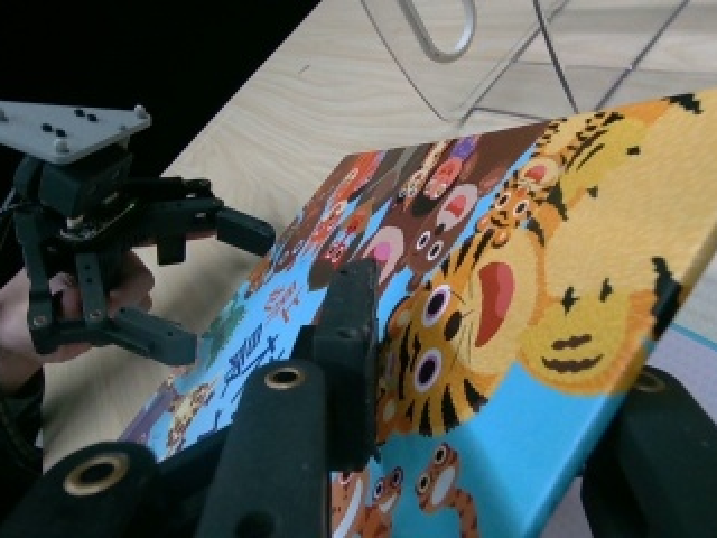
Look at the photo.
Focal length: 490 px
Operator: Is the raised cover at (500, 54) or the surface at (45, 411) the nearer one?
Robot: The raised cover at (500, 54)
Operator: Does the surface at (97, 227) appear deeper in the image than the surface at (711, 364)? (Y/N)
Robot: Y
Operator: Estimate the real-world distance between the surface at (75, 142) and the raised cover at (500, 54).
Robot: 0.250 metres
Operator: More than 0.24 metres between the camera and the surface at (328, 153)? (Y/N)
Robot: Y
